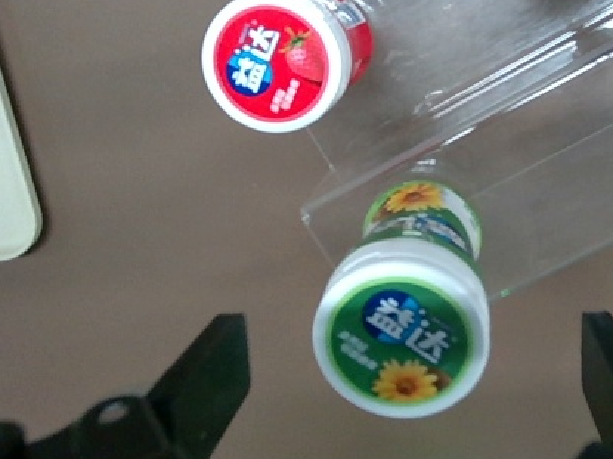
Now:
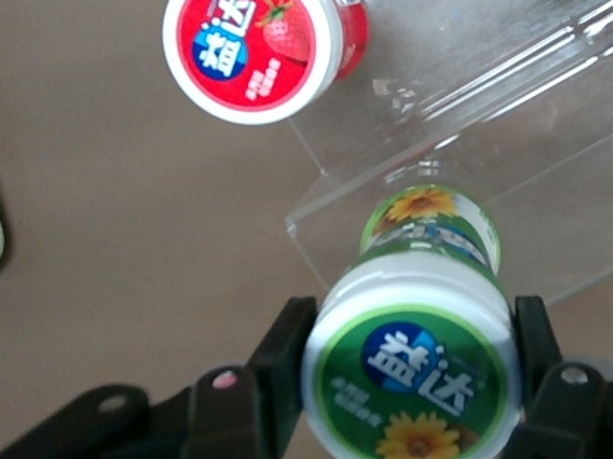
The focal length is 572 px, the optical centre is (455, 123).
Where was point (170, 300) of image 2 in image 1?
[191, 277]
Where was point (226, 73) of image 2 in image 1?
[254, 90]
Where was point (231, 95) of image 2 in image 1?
[258, 108]
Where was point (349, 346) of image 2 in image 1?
[353, 307]
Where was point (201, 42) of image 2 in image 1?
[234, 64]
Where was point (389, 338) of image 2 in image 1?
[383, 302]
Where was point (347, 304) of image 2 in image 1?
[351, 277]
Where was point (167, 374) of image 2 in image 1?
[188, 343]
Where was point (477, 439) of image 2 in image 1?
[450, 381]
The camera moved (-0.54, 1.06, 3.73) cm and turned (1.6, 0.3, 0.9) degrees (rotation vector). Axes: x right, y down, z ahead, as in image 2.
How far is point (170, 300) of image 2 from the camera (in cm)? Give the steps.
In image 1: (191, 277)
Lens distortion: small
Without the rotation = (191, 277) rotated by (-1.6, -0.3, -0.9) degrees = (188, 299)
Disparity in x = 188 - 170 = 18 px
Pixels from centre = 188 - 455 = -267 px
Depth = (focal length * move right - pixels from centre * move ahead) / disparity = (572 * (-0.54) - (-267) * 3.73) / 18 = (-308.88 - (-995.91)) / 18 = 687.03 / 18 = 38.2 cm
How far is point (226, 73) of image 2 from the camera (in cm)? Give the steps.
In image 1: (254, 90)
Lens distortion: small
Without the rotation = (254, 90) rotated by (-1.6, -0.3, -0.9) degrees = (250, 109)
Disparity in y = 109 - 73 = 36 px
Pixels from centre = 109 - 123 = -14 px
Depth = (focal length * move down - pixels from centre * move ahead) / disparity = (572 * 1.06 - (-14) * 3.73) / 36 = (606.32 - (-52.22)) / 36 = 658.54 / 36 = 18.3 cm
